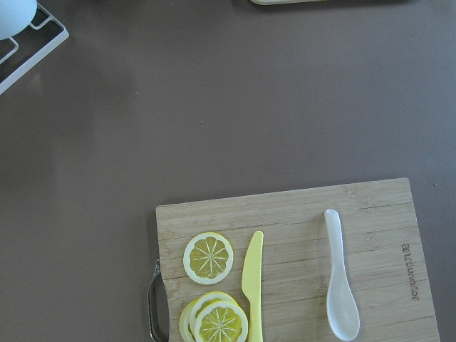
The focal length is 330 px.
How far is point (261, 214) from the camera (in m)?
0.402
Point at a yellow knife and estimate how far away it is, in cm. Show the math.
Position in the image: (251, 292)
Endpoints: (241, 286), (261, 286)
Apparent size = 261 − 241 = 20 px
Actual size ≈ 2.2 cm
Distance = focal length × actual size / apparent size = 330 × 2.2 / 20 = 36.3 cm
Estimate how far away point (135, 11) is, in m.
0.445
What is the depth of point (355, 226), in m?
0.414
